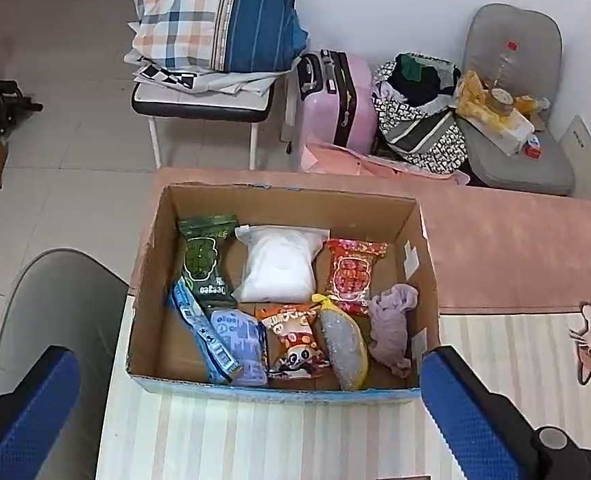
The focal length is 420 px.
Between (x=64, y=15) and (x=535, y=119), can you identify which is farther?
(x=64, y=15)

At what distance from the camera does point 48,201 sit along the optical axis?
145.0 cm

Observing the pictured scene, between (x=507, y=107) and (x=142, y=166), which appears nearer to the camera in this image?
(x=507, y=107)

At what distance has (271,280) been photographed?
20.78 inches

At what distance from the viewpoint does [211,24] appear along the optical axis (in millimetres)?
1076

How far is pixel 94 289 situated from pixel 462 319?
21.00 inches

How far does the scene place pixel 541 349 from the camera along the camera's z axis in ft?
1.84

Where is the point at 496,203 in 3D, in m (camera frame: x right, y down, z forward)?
(0.366, -0.064, 0.700)

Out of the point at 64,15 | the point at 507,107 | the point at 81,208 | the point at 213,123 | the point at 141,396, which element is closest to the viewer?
the point at 141,396

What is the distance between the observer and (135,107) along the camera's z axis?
3.901 ft

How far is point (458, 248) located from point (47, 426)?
64.7 centimetres

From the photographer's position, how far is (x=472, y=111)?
119.5 centimetres

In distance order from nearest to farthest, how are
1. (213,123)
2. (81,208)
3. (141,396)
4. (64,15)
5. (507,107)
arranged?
(141,396), (507,107), (81,208), (213,123), (64,15)

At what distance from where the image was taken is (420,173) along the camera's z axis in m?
1.22

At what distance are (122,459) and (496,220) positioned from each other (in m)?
0.68

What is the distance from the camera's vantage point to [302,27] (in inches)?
48.95

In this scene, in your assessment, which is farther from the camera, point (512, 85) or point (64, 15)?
point (64, 15)

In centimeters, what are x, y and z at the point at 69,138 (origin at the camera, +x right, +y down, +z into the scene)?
(-99.3, -44.9, 163.1)

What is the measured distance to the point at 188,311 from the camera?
499mm

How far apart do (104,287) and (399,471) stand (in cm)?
48.3

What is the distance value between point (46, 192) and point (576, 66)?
2053 millimetres

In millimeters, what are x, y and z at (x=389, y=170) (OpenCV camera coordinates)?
(280, -202, 1217)

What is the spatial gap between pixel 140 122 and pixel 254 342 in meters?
1.50
